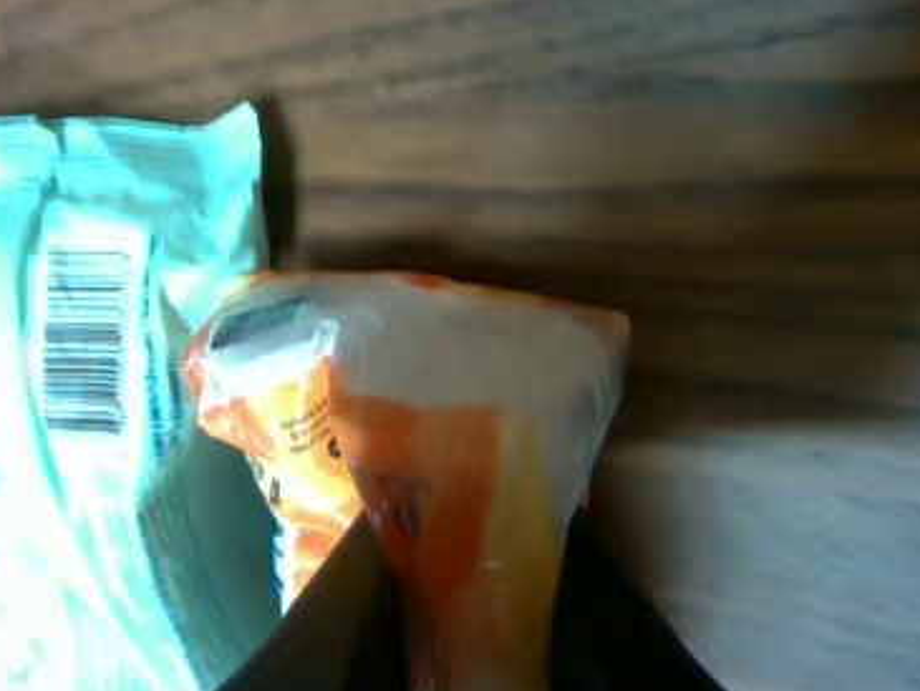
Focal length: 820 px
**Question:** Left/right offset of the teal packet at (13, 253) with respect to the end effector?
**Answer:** left 2.3 inches

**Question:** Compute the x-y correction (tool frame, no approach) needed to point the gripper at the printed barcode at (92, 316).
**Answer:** left 1.9 inches and up 0.8 inches

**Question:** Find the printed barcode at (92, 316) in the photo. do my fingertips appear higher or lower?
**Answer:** lower

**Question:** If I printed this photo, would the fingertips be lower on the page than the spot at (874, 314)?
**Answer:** yes

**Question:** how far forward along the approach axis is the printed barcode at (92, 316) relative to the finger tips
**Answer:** 0.6 inches

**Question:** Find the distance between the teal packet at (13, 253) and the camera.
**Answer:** 4.0 inches

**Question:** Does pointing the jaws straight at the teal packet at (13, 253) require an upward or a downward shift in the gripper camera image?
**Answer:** up

